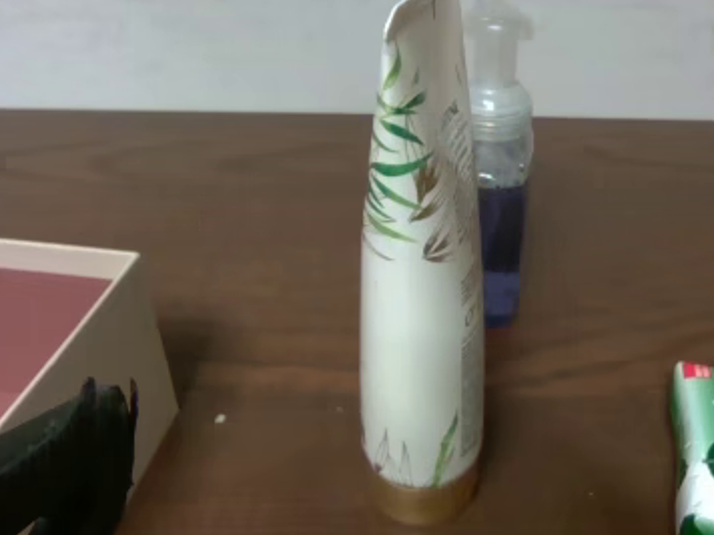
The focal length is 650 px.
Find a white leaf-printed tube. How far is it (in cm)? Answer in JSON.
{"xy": [422, 261], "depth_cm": 20.1}
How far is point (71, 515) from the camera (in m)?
0.084
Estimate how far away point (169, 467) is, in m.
0.280
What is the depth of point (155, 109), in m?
0.597
